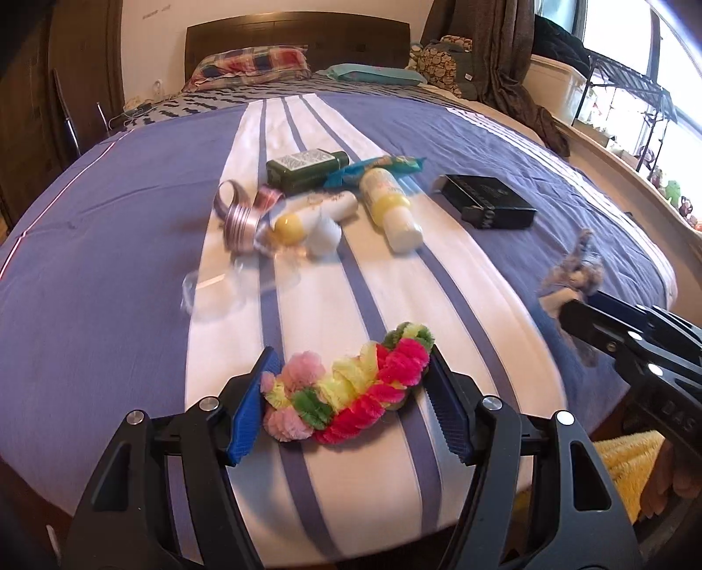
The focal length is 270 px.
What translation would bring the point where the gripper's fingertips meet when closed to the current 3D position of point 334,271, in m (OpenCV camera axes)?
(-0.010, -0.042, 0.037)

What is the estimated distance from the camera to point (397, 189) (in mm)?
191

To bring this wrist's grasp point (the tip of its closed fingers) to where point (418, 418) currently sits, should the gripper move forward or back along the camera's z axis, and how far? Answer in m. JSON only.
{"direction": "back", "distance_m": 0.024}

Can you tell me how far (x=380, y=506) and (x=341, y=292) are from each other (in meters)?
0.115

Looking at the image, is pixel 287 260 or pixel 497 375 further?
pixel 287 260

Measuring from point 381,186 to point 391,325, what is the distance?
0.357 ft

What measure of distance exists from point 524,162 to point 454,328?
503 mm

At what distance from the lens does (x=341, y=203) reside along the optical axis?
19.4cm

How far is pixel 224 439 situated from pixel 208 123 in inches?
24.57

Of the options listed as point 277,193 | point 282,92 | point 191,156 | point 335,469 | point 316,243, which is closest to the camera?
point 335,469

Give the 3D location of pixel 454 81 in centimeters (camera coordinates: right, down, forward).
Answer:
(60.3, -118.2, 117.4)

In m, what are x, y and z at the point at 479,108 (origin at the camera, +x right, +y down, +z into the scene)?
(0.615, -0.836, 0.996)

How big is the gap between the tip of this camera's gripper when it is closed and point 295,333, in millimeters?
30

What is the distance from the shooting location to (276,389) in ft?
0.303

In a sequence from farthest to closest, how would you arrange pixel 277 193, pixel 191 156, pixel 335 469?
pixel 191 156
pixel 277 193
pixel 335 469

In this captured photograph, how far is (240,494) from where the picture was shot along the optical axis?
79mm

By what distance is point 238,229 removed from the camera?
0.510 feet

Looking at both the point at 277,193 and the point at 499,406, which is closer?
the point at 499,406

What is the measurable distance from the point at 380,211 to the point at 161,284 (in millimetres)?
160

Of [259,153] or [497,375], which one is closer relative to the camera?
[497,375]

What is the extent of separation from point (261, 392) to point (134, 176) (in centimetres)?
38.1

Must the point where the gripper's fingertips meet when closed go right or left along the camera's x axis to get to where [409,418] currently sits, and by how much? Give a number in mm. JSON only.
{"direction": "right", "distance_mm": 25}

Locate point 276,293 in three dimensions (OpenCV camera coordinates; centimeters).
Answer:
(-4.3, 0.7, 15.2)

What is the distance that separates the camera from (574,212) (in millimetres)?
288

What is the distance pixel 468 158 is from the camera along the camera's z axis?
34.5 centimetres

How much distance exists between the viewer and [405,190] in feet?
0.814

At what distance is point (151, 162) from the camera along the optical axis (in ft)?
0.993
